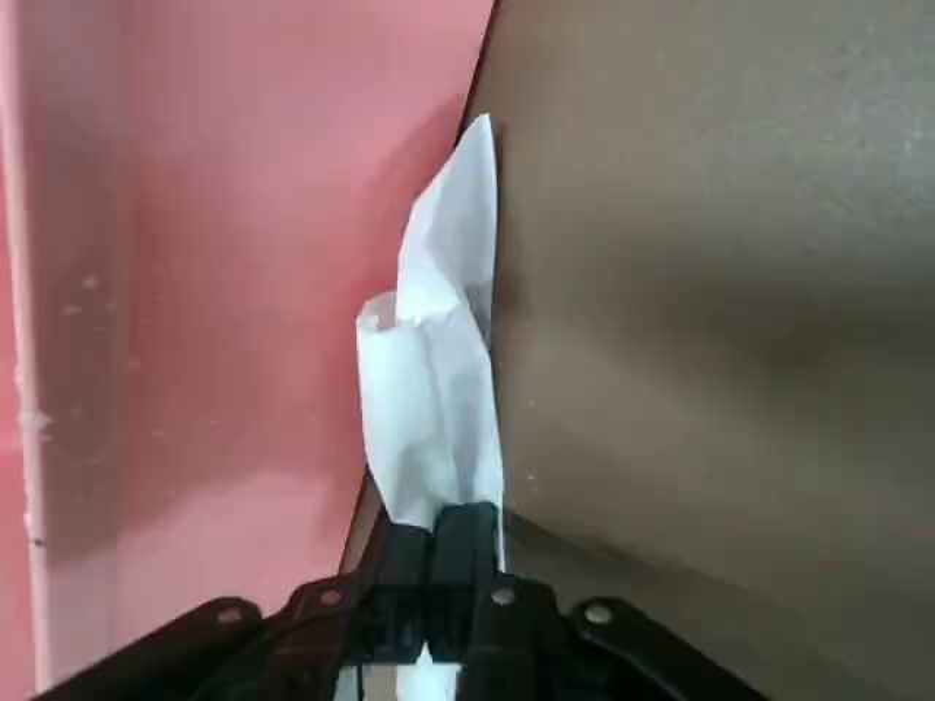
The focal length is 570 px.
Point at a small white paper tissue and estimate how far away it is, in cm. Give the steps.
Location: (424, 335)
Opposite edges: (425, 191), (432, 524)
Size in pixels = sqrt((432 - 425)**2 + (524 - 191)**2) = 333 px
True size ~ 8.6 cm
Depth = focal length * true size / size in pixels = 570 * 8.6 / 333 = 14.7 cm
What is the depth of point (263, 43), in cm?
10.2
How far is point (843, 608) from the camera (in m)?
0.113
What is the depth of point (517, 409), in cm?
15.9
